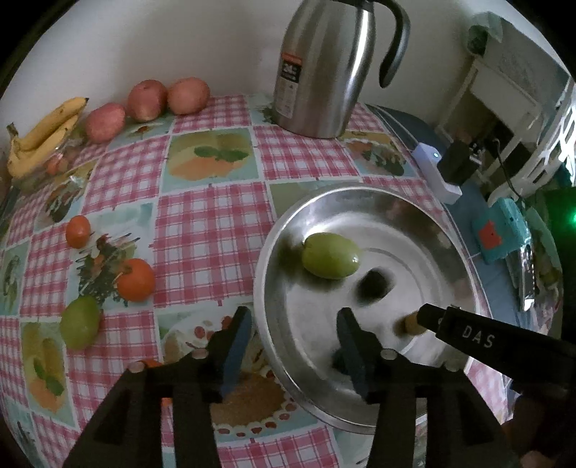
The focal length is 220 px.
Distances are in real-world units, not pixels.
Calculate the distance from point 387,310 to point 284,194. A rough figure will do.
Answer:
Around 0.16 meters
Is point 284,194 more than 0.4 meters from where the picture was taken?
Answer:
Nope
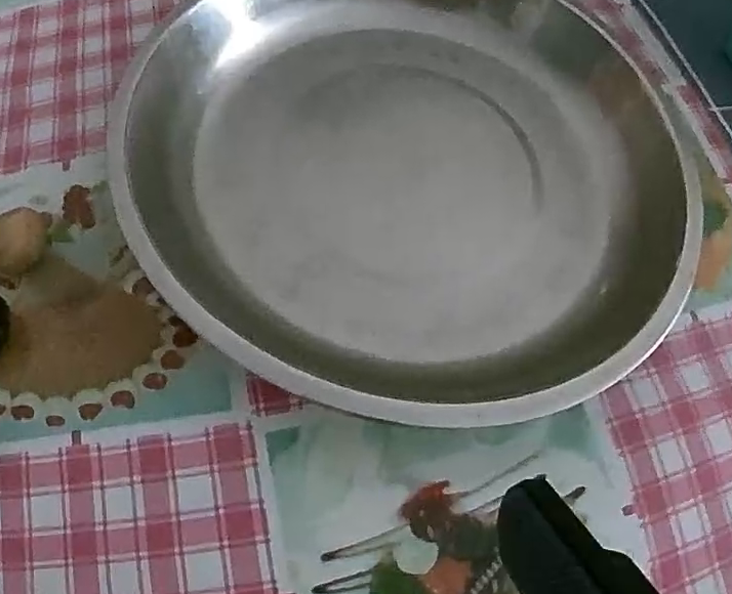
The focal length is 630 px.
Calculate the distance from point 10,224 to point 265,507. A rough figure will do.
Answer:
Around 0.14 meters
Is point 10,224 more than 0.28 meters from where the picture was taken?
Answer:
Nope
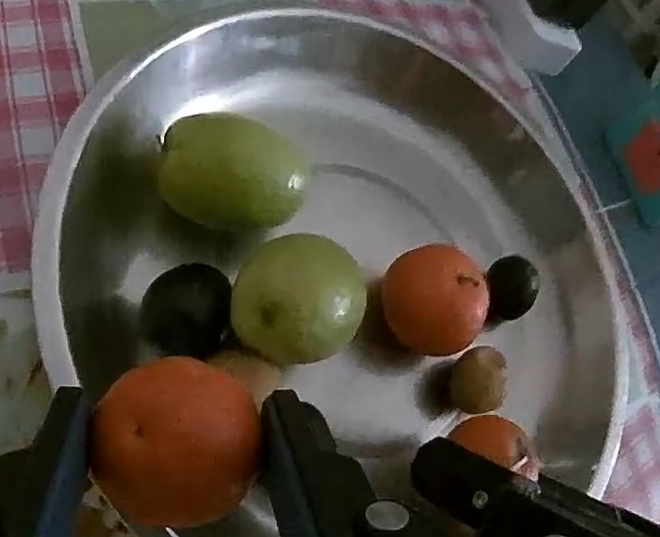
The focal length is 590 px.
Calculate the distance from point 336,497 to point 60,192. A rough figure will do.
Answer:
Around 0.11 meters
Is point 566,432 more than 0.48 meters from where the picture was taken?
Answer:
Nope
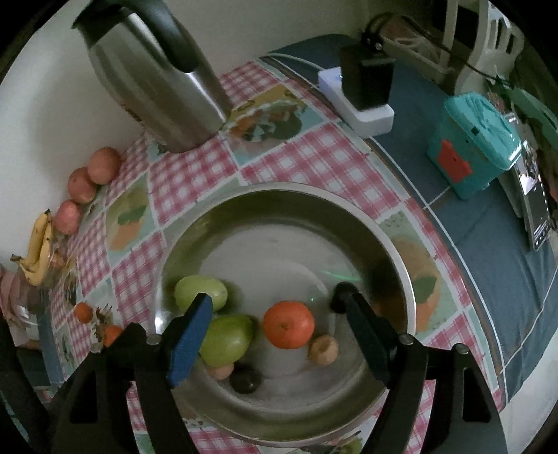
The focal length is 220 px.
Calculate the distance from point 442,148 to point 113,207. A rough figure will do.
Answer:
Around 0.46 meters
Is point 432,176 more than 0.1 meters from where the picture was taken?
Answer:
Yep
